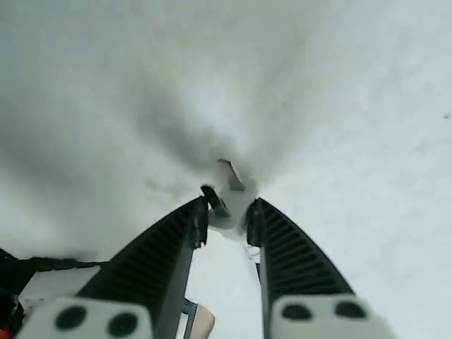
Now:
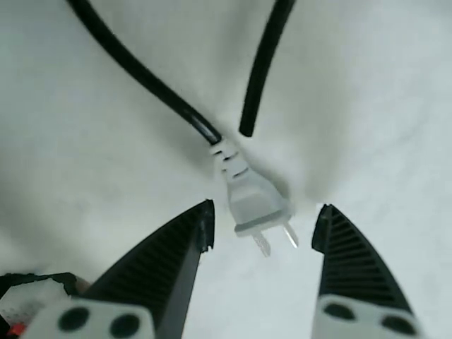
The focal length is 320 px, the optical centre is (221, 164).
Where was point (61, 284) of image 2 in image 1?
hidden
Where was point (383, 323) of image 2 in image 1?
on the gripper
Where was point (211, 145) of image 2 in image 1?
moved
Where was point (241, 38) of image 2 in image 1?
out of view
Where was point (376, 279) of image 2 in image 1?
on the gripper
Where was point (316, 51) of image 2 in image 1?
out of view
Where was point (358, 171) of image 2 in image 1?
out of view
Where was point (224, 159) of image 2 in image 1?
moved
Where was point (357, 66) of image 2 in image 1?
out of view
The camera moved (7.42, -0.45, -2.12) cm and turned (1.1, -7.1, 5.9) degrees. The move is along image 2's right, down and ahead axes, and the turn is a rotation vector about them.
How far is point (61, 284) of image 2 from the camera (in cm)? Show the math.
Match in image 1: hidden, so can't triangulate
Depth: about 20.6 cm
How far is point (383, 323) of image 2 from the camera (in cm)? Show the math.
Match in image 1: it moves with the camera, so can't triangulate
Depth: about 7.1 cm
